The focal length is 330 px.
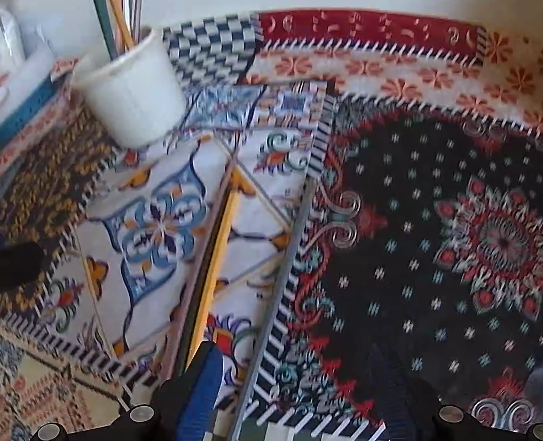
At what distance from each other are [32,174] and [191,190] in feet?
0.817

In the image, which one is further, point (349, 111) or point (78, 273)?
point (349, 111)

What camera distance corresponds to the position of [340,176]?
231mm

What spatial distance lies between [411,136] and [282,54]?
0.182 m

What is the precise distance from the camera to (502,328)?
0.153 metres

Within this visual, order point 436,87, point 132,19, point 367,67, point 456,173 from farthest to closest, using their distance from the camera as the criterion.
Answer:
point 367,67 → point 436,87 → point 132,19 → point 456,173

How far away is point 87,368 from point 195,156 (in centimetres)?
18.5

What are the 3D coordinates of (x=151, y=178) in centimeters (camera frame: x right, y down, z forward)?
(-10.1, -3.8, 26.6)

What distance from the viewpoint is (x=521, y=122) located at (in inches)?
9.41

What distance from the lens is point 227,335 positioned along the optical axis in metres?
0.184

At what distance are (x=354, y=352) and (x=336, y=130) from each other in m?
0.173

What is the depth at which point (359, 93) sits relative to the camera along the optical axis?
0.924 feet

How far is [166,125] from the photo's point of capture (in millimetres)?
292

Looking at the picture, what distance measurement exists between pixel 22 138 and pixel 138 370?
39.1 cm

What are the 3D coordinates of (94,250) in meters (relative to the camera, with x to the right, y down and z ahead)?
(-0.143, 0.020, 0.239)

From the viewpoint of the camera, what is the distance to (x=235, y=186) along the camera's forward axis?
24.3 cm

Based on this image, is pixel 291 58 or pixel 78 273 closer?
pixel 78 273

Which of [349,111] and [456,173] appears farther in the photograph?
[349,111]

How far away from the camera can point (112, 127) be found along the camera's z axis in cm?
27.3

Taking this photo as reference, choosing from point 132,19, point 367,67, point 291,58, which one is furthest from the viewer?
point 291,58

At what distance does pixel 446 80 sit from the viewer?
280 millimetres

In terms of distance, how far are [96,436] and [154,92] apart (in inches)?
10.38

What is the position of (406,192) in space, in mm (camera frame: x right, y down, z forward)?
(93, -21, 215)
